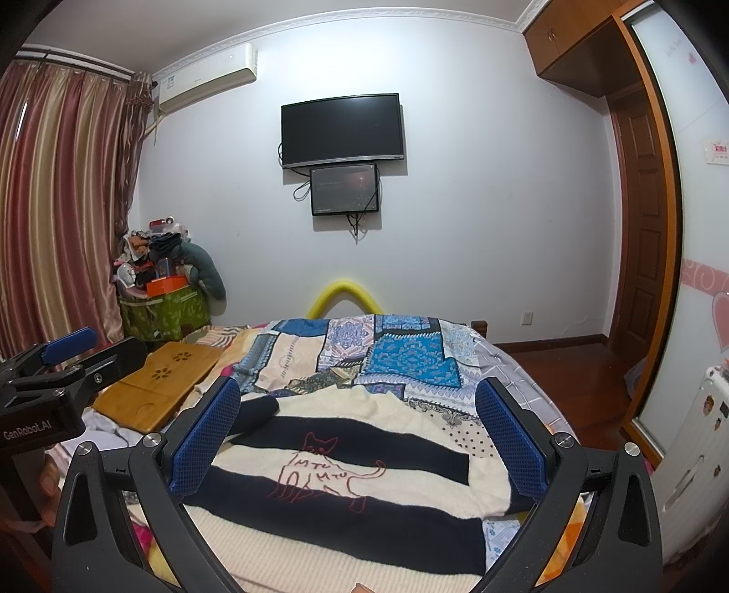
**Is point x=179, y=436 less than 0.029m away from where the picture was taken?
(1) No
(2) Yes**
1

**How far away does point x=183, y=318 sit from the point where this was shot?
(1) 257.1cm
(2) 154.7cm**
2

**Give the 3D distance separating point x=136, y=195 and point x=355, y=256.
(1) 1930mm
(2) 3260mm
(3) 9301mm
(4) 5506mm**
1

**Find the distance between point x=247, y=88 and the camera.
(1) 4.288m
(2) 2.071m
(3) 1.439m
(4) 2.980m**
3

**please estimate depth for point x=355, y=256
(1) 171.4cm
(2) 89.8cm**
1

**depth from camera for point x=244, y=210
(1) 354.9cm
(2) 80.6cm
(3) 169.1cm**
3

